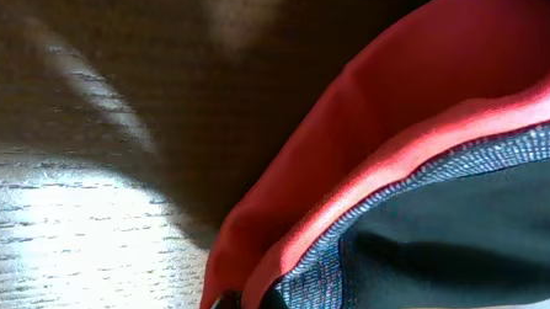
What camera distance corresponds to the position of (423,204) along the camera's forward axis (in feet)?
0.458

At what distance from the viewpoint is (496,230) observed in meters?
0.177

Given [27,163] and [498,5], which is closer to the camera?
[27,163]

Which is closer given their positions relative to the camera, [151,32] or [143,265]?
[151,32]

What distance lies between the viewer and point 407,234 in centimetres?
14.7

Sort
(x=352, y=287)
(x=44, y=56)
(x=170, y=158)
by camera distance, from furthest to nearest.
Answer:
1. (x=352, y=287)
2. (x=170, y=158)
3. (x=44, y=56)

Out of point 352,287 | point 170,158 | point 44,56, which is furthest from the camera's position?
point 352,287

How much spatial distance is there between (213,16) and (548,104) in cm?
6.9

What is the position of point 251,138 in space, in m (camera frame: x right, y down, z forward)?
(-0.006, -0.004, 0.100)

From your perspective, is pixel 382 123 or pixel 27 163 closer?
pixel 27 163

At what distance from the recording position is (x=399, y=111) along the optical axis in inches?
3.95

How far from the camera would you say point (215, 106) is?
91mm

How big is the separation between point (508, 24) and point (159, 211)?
9.4cm

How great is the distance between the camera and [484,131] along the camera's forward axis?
0.087m

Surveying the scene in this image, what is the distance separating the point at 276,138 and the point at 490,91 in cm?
5.1

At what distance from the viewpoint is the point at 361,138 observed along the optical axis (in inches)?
3.99

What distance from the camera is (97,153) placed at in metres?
0.083

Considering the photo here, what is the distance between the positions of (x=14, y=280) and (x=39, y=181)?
29mm

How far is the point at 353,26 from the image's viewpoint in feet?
0.311

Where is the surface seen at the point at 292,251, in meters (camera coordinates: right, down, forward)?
(0.004, 0.022, 0.091)

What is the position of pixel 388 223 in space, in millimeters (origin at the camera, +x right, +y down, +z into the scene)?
(38, 23, 136)

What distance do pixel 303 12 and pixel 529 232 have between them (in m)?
0.167

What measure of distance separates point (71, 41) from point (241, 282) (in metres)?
0.065
